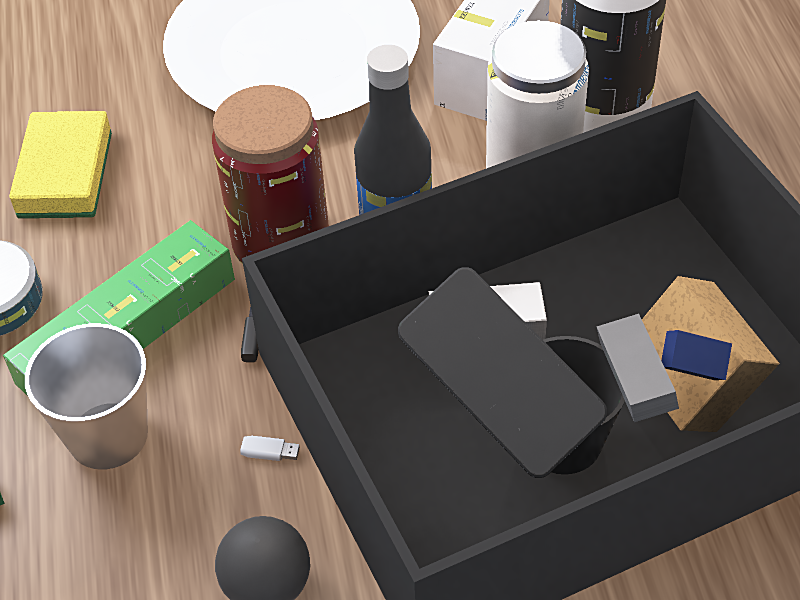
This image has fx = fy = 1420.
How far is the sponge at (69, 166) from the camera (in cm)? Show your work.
Real size ~ 7.6 cm
Edges: (19, 156), (103, 173)
Size in the image = sqrt((103 - 19)**2 + (173 - 156)**2) = 86 px
Distance = focal length * real size / size in the image = 1420 * 7.6 / 86 = 125.5 cm
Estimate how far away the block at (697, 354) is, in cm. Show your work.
Real size ~ 4.7 cm
Edges: (664, 347), (728, 362)
Size in the image = sqrt((728 - 664)**2 + (362 - 347)**2) = 66 px
Distance = focal length * real size / size in the image = 1420 * 4.7 / 66 = 101.1 cm
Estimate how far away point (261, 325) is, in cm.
108.9
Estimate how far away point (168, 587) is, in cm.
102.3
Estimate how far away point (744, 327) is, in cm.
106.7
